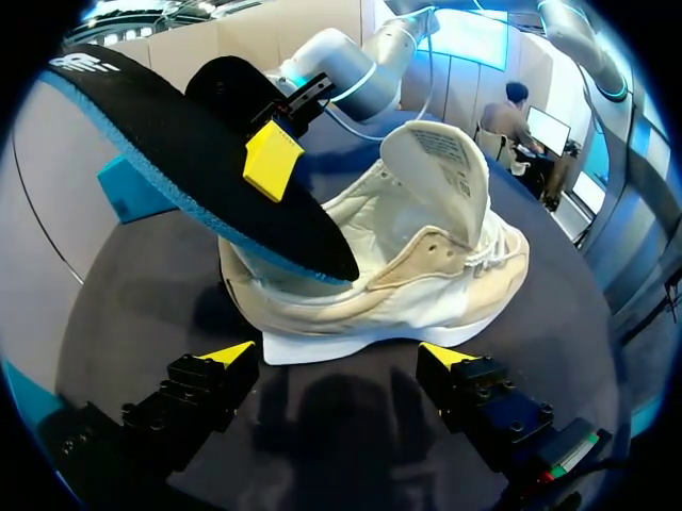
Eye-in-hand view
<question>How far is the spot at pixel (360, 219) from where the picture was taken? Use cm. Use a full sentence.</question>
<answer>The camera is separated from the spot at pixel (360, 219) by 17.4 cm.</answer>
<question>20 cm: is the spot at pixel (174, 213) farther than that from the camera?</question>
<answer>yes</answer>
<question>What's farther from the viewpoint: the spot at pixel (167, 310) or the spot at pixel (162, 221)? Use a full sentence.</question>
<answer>Of the pair the spot at pixel (167, 310) and the spot at pixel (162, 221), the one farther out is the spot at pixel (162, 221).</answer>
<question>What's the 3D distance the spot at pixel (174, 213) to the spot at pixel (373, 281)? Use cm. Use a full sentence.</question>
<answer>The vector from the spot at pixel (174, 213) to the spot at pixel (373, 281) has a length of 39.3 cm.</answer>
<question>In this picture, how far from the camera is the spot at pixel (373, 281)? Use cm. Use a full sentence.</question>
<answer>Along the camera's viewing axis, the spot at pixel (373, 281) is 11.1 cm out.</answer>
